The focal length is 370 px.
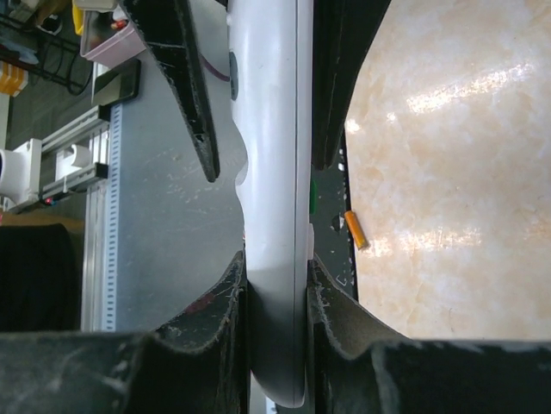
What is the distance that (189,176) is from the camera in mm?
588

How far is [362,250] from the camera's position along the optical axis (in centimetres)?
40.1

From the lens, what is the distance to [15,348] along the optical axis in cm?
3.5

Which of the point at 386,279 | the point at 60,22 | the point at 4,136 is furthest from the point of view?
the point at 4,136

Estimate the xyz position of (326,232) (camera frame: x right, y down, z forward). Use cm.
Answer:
(5.9, 2.9, 42.9)

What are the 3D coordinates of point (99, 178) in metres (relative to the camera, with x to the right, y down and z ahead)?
(-0.341, -0.054, 0.734)

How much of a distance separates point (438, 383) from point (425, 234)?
1.166 ft

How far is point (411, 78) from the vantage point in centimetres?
38.9

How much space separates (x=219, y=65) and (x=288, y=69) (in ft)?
1.756

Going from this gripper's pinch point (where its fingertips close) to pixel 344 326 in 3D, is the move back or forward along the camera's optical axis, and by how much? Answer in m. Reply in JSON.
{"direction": "back", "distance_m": 0.071}

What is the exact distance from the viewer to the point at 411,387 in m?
0.031

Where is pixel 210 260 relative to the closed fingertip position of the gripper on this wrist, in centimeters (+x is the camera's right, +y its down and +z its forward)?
(-9.5, 5.4, 39.0)

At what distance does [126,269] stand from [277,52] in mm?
654

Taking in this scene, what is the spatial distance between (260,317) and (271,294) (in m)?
0.019

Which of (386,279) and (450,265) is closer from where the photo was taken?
(450,265)

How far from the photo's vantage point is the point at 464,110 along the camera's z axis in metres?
0.351

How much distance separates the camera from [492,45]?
13.47 inches

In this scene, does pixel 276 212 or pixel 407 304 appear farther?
pixel 407 304

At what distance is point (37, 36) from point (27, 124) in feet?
2.860

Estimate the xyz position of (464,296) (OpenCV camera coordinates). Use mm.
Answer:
(173, 82, 332)

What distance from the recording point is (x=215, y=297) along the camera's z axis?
0.096m

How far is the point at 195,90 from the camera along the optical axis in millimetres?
106

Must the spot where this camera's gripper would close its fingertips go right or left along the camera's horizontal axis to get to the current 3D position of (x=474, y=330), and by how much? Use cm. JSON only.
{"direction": "right", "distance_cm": 17.6}

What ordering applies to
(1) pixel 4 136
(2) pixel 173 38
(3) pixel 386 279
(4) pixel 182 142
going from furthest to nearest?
(1) pixel 4 136 → (4) pixel 182 142 → (3) pixel 386 279 → (2) pixel 173 38

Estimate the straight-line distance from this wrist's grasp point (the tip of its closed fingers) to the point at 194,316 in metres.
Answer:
0.070

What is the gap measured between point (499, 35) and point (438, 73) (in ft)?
0.200

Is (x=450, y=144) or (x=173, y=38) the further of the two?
(x=450, y=144)
